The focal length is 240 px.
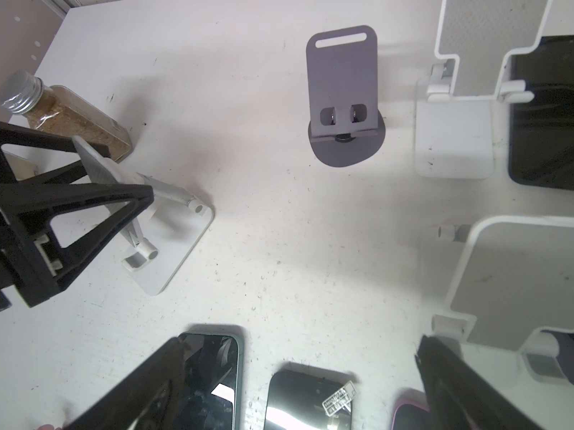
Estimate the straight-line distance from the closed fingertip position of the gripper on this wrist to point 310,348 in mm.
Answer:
142

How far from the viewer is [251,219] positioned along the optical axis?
27.3 cm

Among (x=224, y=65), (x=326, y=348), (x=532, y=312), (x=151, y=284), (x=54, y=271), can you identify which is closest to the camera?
(x=532, y=312)

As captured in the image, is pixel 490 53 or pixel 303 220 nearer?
pixel 490 53

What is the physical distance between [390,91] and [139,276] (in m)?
0.35

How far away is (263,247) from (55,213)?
0.524ft

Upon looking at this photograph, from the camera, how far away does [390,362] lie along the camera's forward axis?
0.649 feet

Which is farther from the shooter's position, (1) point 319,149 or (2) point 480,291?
(1) point 319,149

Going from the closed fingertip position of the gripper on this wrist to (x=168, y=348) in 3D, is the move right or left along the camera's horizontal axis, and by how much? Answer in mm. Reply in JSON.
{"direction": "left", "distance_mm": 47}

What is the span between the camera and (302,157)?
0.902 ft

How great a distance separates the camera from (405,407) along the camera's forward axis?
18.0cm

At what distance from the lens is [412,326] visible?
19.9 centimetres

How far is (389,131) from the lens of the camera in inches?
9.89

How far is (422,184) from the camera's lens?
0.23 meters

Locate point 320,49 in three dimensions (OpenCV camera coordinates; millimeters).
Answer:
(29, -131, 201)

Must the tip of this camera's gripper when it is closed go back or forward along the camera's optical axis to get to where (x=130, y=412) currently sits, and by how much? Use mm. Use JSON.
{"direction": "back", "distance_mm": 24}

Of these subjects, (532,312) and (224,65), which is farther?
(224,65)

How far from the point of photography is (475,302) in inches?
5.02

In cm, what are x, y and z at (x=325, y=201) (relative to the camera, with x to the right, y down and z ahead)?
(4.2, -1.3, 25.2)

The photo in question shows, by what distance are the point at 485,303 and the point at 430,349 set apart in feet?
0.24

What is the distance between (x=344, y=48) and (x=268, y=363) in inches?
10.57

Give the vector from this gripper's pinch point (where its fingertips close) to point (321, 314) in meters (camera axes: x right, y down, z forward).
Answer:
(0.027, 0.037, 0.130)

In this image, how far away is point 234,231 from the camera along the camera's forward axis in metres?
0.28

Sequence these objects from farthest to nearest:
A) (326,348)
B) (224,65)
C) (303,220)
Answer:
1. (224,65)
2. (303,220)
3. (326,348)

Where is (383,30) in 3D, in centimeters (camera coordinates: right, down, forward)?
(12.1, -21.5, 28.9)

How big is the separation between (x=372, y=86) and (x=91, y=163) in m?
0.23

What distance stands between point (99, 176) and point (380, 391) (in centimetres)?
27.1
